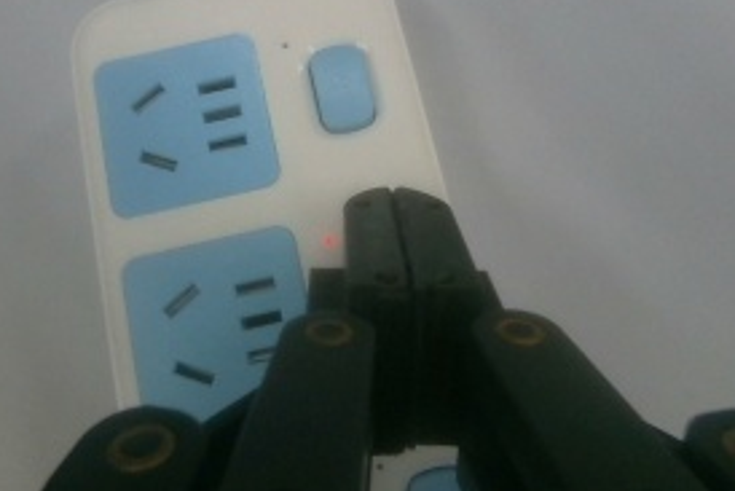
(1) Between the blue switch and the power strip, which has the smaller pixel column number, counting from the image's left edge: the power strip or the blue switch?
Solution: the power strip
(2) Measuring horizontal pixel position from the image's left edge, is the power strip nearer to that edge than the blue switch?
Solution: yes
